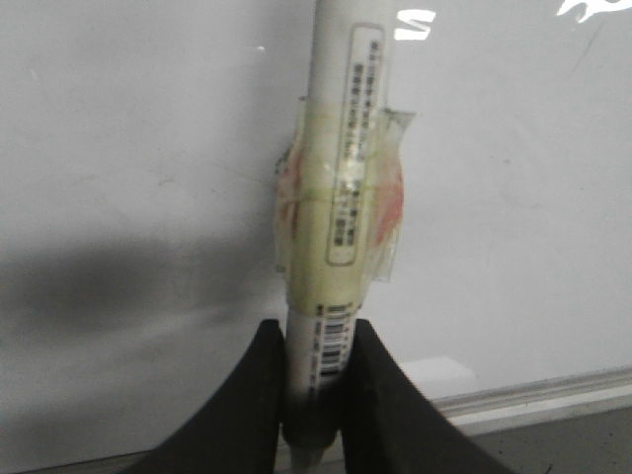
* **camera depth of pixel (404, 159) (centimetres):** 14.4
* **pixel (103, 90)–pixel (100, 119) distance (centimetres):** 0.8
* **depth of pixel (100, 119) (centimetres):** 13.1
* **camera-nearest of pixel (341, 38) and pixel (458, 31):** pixel (341, 38)
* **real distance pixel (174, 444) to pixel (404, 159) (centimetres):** 10.2
